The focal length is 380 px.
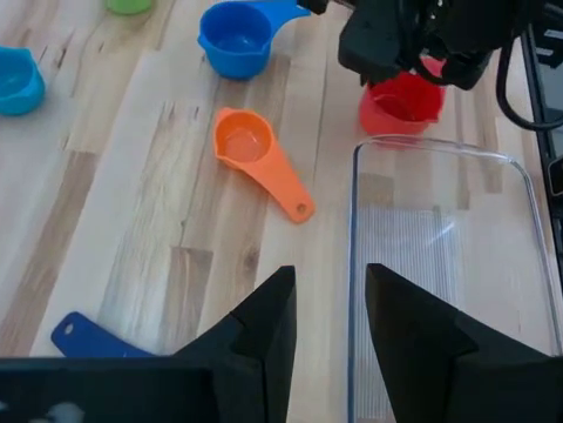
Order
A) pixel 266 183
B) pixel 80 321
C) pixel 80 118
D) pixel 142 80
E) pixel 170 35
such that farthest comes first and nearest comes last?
pixel 170 35 → pixel 142 80 → pixel 80 118 → pixel 266 183 → pixel 80 321

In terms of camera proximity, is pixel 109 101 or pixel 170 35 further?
pixel 170 35

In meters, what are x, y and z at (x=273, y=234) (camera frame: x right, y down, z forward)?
(-0.007, 0.023, 0.379)

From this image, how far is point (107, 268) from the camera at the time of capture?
1.151 feet

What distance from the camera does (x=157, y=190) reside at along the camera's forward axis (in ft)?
1.264

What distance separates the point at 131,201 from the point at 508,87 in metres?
0.486

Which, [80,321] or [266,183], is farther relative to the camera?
[266,183]

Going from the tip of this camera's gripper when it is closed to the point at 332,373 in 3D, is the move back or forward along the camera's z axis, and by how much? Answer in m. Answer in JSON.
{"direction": "forward", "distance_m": 0.225}

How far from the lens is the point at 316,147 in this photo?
42.3 centimetres

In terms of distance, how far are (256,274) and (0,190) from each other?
25.7 centimetres

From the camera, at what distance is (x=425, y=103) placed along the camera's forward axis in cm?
42.6

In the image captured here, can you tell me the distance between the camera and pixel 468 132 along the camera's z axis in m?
0.454

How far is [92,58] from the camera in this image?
44.0cm

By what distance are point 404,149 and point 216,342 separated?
413mm

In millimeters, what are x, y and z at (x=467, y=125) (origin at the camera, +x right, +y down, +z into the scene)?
(229, -106, 458)

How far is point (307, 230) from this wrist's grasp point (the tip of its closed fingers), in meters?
0.276

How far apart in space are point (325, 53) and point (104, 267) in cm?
35.5

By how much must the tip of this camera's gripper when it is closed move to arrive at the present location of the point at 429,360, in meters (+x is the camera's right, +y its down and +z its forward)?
(0.012, 0.006, -0.044)

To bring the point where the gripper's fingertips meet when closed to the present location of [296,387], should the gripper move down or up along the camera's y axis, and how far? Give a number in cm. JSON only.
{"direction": "down", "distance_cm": 13.2}

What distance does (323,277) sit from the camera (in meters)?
0.367

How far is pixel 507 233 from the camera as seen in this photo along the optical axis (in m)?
0.406

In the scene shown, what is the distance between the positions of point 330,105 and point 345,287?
215 millimetres

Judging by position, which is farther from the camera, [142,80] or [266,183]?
[142,80]

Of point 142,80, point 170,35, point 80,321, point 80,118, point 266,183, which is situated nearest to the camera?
point 80,321

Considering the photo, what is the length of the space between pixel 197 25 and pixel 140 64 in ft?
0.298

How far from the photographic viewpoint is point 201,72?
0.448 meters

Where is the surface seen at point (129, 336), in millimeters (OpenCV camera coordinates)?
(-131, 108, 330)
